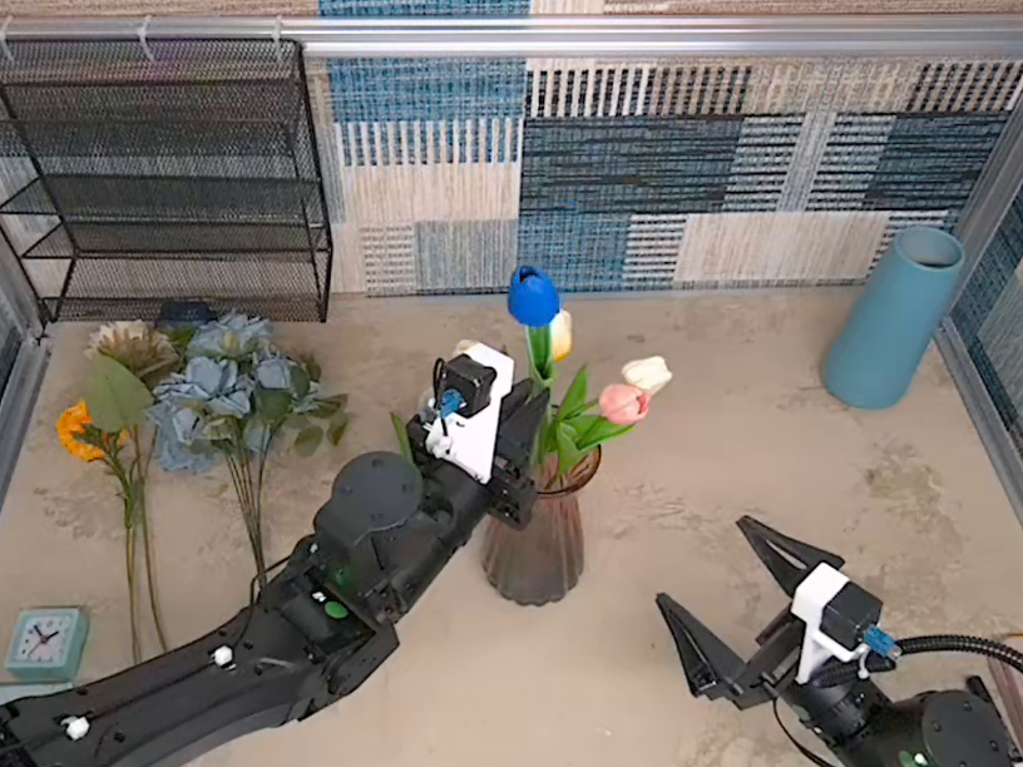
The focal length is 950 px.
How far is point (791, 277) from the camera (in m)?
1.279
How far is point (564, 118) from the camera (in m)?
1.088
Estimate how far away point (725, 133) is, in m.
1.110
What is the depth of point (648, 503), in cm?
104.3
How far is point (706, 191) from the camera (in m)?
1.175
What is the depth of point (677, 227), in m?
1.216
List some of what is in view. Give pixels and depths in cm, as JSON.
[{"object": "teal cylindrical vase", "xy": [886, 346], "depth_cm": 105.8}, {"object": "white tulip", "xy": [647, 372], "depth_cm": 83.9}, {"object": "blue hydrangea flower bunch", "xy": [230, 391], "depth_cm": 100.5}, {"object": "black wire shelf rack", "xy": [115, 171], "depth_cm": 112.3}]
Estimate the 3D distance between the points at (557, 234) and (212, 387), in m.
0.484
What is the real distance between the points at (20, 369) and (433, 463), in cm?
78.2
